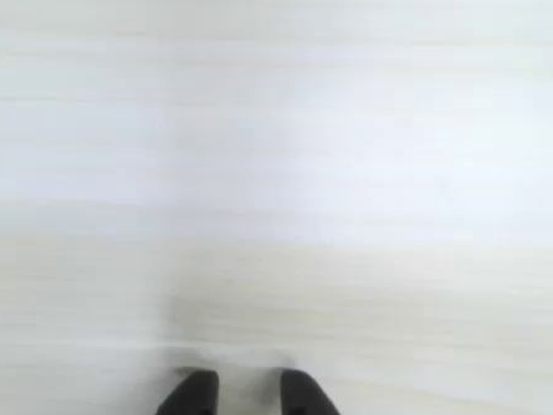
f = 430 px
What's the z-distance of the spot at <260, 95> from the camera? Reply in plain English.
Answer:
The spot at <260, 95> sits about 135 millimeters away.
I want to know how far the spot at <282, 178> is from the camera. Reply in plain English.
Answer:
About 133 millimeters from the camera.
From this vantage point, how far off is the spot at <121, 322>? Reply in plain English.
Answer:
Looks like 122 millimeters.
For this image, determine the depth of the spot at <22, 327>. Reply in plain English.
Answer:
It's about 117 millimeters away.
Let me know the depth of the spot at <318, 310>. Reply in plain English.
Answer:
The depth is 131 millimeters.
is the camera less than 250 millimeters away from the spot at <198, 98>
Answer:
yep
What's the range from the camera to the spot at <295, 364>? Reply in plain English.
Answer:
Approximately 129 millimeters.
